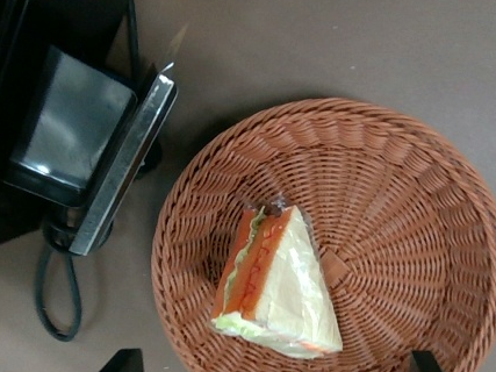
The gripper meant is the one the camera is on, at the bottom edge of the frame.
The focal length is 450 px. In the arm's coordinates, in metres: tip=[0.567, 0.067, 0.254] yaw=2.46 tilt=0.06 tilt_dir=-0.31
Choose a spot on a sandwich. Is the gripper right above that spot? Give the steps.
Sandwich: pixel (274, 294)
Where the gripper would land: (313, 223)
Offset right in the image ≈ -0.023 m
Offset up in the image ≈ -0.032 m
Image right, in the arm's axes = (cos(yaw), sin(yaw)) = (cos(2.46), sin(2.46)) = (-0.777, 0.630)
Image up, in the arm's axes = (-sin(yaw), cos(yaw)) = (-0.630, -0.777)
Move = offset right * image right + offset up * image up = -0.023 * (-0.777, 0.630) + (-0.032) * (-0.630, -0.777) = (0.038, 0.010) m
New position = tip + move = (0.567, 0.067) + (0.038, 0.010) = (0.605, 0.077) m
Length of the move = sqrt(0.038^2 + 0.010^2) = 0.039 m
Lined up (within 0.02 m)? 0.039 >= 0.02, so no
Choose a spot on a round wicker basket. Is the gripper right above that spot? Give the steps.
Round wicker basket: pixel (426, 231)
Where the gripper would land: (313, 223)
Offset right in the image ≈ 0.099 m
Offset up in the image ≈ -0.010 m
Image right, in the arm's axes = (cos(yaw), sin(yaw)) = (cos(2.46), sin(2.46)) = (-0.777, 0.630)
Image up, in the arm's axes = (-sin(yaw), cos(yaw)) = (-0.630, -0.777)
Move = offset right * image right + offset up * image up = 0.099 * (-0.777, 0.630) + (-0.010) * (-0.630, -0.777) = (-0.071, 0.070) m
New position = tip + move = (0.567, 0.067) + (-0.071, 0.070) = (0.496, 0.137) m
Length of the move = sqrt((-0.071)^2 + 0.070^2) = 0.100 m
Lined up (within 0.02 m)? 0.100 >= 0.02, so no
